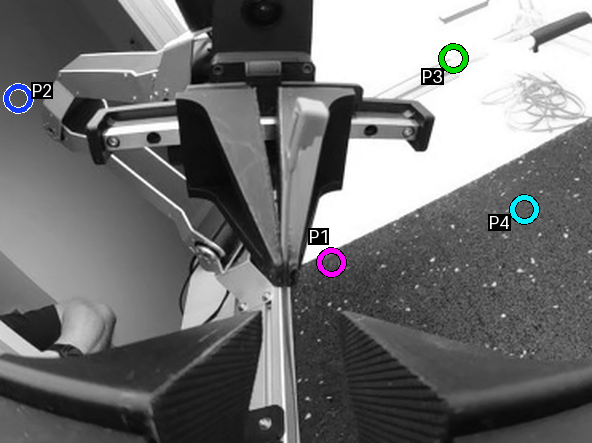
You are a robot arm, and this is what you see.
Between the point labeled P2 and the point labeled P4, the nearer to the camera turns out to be the point labeled P4.
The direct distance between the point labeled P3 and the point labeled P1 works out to 414 millimeters.
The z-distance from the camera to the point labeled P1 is 497 millimeters.
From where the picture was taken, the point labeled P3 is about 546 millimeters away.
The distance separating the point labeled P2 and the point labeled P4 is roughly 1879 millimeters.
